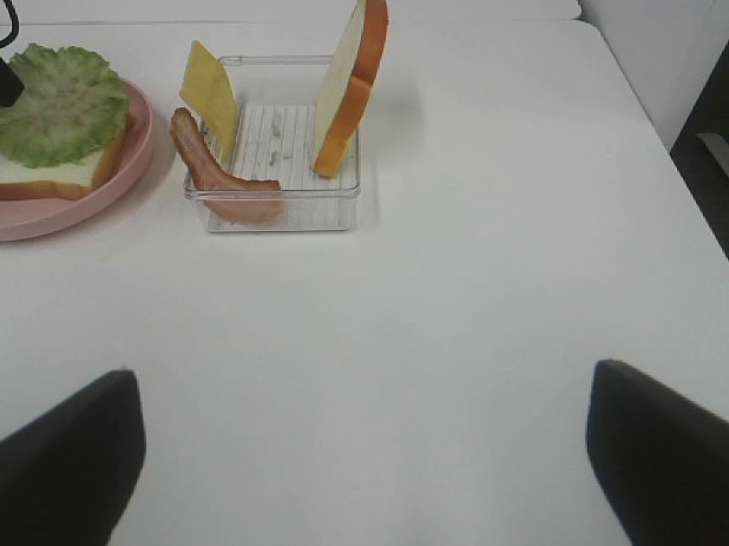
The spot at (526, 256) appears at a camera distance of 46.1 cm.
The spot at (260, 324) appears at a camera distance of 42.1 cm.
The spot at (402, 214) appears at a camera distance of 49.1 cm.
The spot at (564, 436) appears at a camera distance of 36.9 cm.
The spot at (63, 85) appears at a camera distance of 50.5 cm.
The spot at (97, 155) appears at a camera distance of 49.5 cm.
